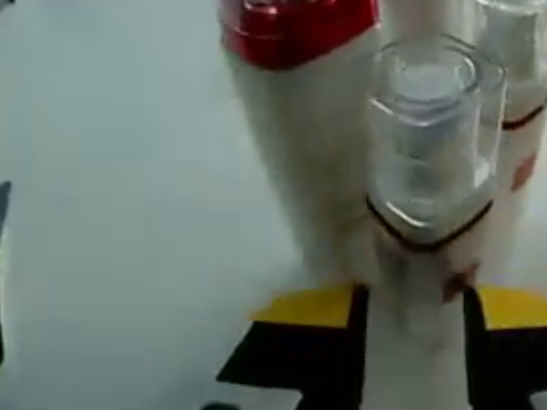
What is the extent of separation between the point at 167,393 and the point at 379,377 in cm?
9.2

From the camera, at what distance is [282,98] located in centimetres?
10.3

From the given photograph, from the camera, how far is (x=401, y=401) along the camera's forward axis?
14.6 centimetres

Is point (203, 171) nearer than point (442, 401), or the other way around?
point (442, 401)

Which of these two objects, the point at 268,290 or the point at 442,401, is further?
the point at 268,290

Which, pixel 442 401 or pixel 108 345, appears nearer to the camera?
pixel 442 401

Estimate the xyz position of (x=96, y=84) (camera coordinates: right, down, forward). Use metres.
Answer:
(-0.177, -0.101, 0.372)

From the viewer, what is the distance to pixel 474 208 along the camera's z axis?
0.093 meters

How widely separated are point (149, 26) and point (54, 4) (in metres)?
0.366

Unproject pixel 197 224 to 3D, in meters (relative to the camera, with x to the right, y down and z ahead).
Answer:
(-0.042, 0.012, 0.230)

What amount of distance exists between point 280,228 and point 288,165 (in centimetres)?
9.3

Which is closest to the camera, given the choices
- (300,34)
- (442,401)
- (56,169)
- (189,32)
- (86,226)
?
(300,34)

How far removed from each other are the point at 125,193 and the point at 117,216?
0.019 m

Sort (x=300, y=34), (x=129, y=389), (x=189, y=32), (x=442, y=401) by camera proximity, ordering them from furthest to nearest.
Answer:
(x=189, y=32), (x=129, y=389), (x=442, y=401), (x=300, y=34)

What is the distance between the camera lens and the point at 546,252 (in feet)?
0.532

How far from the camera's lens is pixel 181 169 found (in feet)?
0.860

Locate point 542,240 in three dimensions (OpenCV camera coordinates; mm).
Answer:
(120, 22, 166)

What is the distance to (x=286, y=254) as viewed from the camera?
8.05 inches

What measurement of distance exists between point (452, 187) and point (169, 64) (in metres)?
0.328

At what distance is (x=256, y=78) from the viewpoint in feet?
0.333

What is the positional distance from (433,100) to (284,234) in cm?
14.9

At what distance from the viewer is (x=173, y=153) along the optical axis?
0.900 ft

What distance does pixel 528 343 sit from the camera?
0.073m
